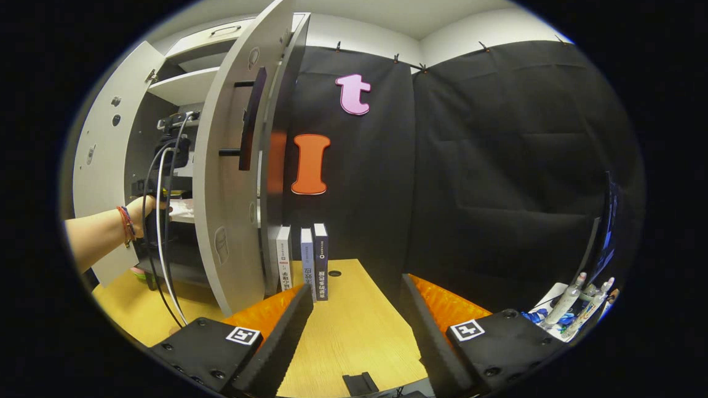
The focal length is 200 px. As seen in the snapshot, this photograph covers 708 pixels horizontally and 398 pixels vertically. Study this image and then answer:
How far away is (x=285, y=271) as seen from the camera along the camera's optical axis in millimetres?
565

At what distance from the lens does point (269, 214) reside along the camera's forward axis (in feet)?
1.416

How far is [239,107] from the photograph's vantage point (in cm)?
21.3

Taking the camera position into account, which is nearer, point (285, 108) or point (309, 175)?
point (285, 108)

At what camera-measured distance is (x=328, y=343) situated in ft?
1.257

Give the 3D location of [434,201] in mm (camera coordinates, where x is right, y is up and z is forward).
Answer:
(409, -12, 936)

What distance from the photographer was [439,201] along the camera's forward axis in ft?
2.989

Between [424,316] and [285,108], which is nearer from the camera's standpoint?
[424,316]

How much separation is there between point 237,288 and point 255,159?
281mm

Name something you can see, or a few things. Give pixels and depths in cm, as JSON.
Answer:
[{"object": "wooden table", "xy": [350, 336], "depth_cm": 42.3}]

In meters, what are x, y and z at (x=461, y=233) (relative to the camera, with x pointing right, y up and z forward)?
(0.500, -0.180, 0.807)

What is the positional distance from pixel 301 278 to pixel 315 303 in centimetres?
16.5

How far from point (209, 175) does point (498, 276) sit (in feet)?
3.253

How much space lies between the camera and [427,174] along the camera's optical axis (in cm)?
97.0

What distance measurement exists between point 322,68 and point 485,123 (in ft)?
2.944

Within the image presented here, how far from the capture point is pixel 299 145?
2.759 ft

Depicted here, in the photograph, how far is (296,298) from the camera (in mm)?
115

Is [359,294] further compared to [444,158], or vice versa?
[444,158]
